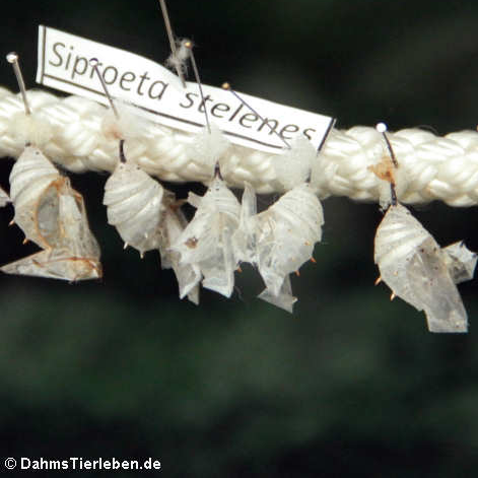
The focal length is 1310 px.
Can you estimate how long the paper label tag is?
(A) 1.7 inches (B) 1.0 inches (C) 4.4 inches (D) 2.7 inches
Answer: (A)
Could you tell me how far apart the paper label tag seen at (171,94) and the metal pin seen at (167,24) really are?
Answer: 0.5 inches
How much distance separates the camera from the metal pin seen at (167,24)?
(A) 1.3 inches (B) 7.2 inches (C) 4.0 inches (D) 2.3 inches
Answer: (B)
